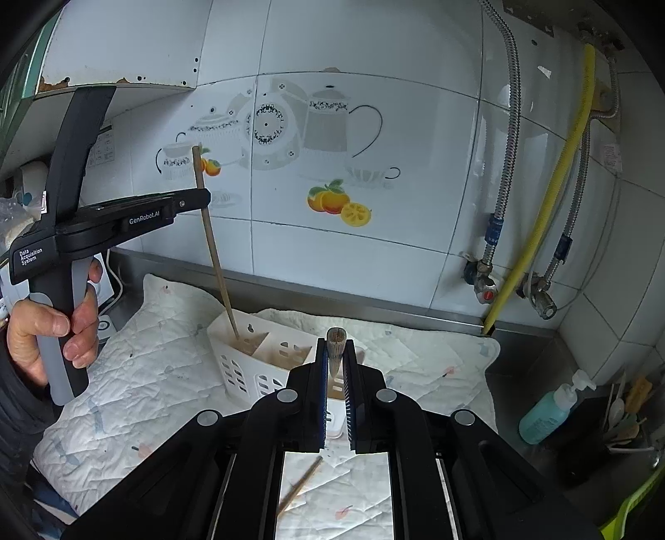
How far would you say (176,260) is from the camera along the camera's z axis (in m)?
0.49

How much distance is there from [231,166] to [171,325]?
13.87 inches

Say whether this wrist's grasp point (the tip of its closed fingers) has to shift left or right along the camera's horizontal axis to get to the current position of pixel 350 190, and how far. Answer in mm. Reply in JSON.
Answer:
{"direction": "right", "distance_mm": 26}

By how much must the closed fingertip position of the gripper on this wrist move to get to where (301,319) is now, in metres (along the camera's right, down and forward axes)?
(-0.055, 0.030, 0.326)

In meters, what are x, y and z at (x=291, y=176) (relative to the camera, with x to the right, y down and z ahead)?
(-0.061, -0.163, 0.366)

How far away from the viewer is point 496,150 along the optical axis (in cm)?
27.9

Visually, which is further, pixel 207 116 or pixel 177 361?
pixel 177 361

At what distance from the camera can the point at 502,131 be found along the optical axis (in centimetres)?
26.0

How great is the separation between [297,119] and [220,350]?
0.34m

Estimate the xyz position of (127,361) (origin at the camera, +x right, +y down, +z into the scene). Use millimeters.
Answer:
(-398, 154, 364)

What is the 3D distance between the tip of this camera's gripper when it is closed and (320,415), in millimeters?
55

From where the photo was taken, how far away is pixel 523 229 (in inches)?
12.74

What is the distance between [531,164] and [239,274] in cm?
54.9

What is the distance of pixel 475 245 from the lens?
14.15 inches

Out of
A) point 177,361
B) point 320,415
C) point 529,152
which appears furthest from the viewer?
point 177,361

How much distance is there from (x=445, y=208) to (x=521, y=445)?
444 mm

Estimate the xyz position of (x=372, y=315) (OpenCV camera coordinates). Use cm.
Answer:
(7.1, 5.7, 43.5)

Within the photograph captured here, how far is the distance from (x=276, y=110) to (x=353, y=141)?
128mm

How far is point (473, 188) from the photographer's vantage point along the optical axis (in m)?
0.32

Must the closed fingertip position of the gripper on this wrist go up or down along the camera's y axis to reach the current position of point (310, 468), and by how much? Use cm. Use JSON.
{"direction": "down", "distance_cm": 21.5}

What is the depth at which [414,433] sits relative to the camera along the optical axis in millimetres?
60

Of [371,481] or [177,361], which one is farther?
[177,361]

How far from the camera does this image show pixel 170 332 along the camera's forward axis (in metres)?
0.45

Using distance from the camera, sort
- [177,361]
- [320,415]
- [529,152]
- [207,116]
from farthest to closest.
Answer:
1. [177,361]
2. [207,116]
3. [529,152]
4. [320,415]

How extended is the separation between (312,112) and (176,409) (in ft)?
1.64

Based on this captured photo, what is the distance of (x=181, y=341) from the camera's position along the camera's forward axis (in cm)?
43.9
